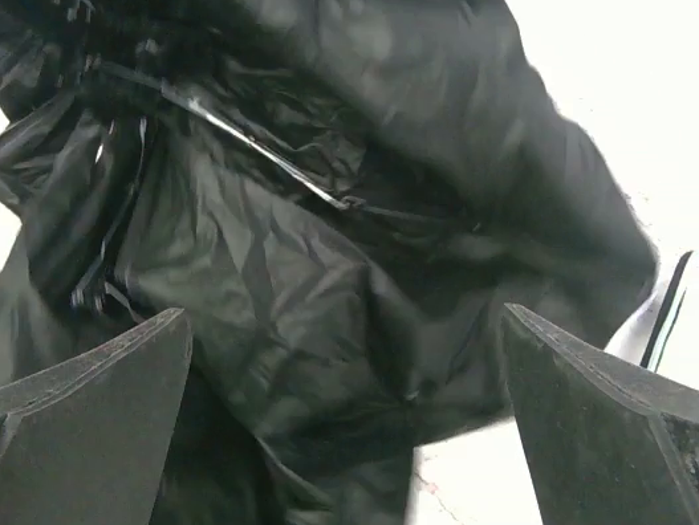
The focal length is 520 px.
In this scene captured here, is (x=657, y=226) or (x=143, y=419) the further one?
(x=657, y=226)

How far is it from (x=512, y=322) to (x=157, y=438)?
93 mm

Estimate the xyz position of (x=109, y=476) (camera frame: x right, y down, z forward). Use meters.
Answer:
(-0.048, 0.043, 0.105)

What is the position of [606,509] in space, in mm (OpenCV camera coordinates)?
(42, 40, 84)

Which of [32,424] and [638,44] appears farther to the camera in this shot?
[638,44]

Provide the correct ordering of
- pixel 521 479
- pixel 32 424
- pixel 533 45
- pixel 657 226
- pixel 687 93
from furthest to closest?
pixel 533 45 > pixel 687 93 > pixel 657 226 > pixel 521 479 > pixel 32 424

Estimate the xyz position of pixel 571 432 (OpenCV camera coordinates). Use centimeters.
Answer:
(4.2, 3.2, 9.8)

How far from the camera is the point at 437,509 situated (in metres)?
0.391

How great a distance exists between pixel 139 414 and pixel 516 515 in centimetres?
34.5

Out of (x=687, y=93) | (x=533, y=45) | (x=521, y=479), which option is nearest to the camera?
(x=521, y=479)

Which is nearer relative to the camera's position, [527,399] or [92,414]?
[92,414]

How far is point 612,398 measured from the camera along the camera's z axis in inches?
3.17

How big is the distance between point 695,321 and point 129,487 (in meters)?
0.428

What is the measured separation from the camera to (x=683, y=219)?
16.95 inches

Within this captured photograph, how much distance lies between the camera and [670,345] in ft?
1.300

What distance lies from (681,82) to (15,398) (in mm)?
573

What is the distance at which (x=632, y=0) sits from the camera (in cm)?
52.6

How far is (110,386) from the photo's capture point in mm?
106

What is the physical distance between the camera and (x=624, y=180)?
1.490 ft

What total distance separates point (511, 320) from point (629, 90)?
1.496 feet

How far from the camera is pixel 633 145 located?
0.465 meters

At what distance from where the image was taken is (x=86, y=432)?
97 millimetres

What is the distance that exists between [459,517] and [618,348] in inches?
7.07
